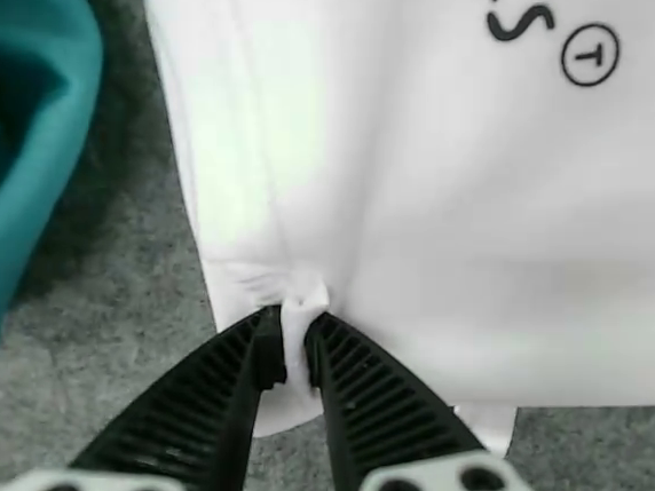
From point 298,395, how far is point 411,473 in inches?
2.08

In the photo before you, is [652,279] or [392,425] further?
[652,279]

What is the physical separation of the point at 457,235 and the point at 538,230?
0.02 m

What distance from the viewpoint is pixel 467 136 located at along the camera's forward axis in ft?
0.36

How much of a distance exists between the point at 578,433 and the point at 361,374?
0.07m

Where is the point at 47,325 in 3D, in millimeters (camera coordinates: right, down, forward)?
(-69, 20, 128)

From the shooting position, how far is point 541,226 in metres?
0.12

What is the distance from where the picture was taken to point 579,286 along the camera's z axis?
120mm

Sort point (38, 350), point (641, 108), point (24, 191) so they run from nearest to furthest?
point (24, 191) < point (641, 108) < point (38, 350)

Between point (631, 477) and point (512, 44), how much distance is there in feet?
0.38

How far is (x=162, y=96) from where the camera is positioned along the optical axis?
11.1 centimetres

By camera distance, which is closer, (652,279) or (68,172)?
(68,172)

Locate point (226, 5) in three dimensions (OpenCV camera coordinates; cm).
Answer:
(-2.0, -4.8, 10.3)

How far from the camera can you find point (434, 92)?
0.354ft

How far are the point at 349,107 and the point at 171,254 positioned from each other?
0.05 meters

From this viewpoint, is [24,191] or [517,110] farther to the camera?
[517,110]

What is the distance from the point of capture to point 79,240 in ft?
0.40

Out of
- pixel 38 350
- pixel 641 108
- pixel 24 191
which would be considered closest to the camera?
pixel 24 191

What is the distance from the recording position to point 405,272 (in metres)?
0.12

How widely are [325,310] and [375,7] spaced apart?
66 mm

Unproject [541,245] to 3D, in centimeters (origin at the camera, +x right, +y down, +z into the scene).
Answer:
(4.8, 0.0, 11.8)

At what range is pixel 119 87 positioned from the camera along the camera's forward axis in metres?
0.11

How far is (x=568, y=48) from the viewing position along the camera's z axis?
105 millimetres
